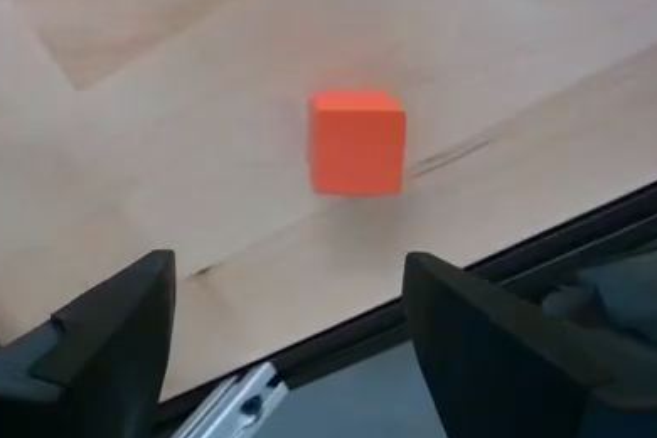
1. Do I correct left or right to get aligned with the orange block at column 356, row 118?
From what I can see, right.
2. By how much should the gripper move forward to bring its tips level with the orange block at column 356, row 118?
About 7.9 centimetres, forward only.
